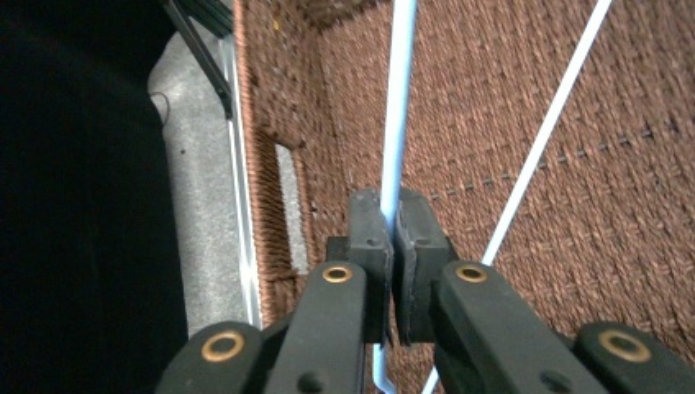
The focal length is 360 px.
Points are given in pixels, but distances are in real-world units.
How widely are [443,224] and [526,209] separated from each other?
5.5cm

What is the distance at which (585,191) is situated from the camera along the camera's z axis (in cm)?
22.0

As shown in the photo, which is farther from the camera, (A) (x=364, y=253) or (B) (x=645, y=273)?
(B) (x=645, y=273)

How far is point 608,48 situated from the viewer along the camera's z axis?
0.228 meters

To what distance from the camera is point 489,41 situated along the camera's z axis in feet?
0.858

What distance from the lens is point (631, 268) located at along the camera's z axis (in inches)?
8.06

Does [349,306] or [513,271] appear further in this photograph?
[513,271]

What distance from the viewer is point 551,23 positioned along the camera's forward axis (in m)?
0.245

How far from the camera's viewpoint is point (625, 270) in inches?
8.10

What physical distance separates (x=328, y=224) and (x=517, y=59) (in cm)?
17.6

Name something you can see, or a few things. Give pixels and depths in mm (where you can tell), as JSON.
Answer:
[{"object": "hanger", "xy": [399, 105]}, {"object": "basket", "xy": [525, 115], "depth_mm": 242}]

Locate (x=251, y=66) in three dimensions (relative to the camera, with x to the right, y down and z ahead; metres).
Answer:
(-0.056, -0.076, 0.208)

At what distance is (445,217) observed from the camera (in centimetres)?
25.3

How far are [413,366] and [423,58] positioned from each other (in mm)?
230

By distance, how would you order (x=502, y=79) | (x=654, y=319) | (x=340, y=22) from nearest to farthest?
(x=654, y=319) < (x=502, y=79) < (x=340, y=22)

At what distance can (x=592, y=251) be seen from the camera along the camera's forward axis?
214 mm

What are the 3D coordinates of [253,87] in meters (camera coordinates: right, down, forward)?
(-0.054, -0.062, 0.203)

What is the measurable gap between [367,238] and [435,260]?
0.052 feet
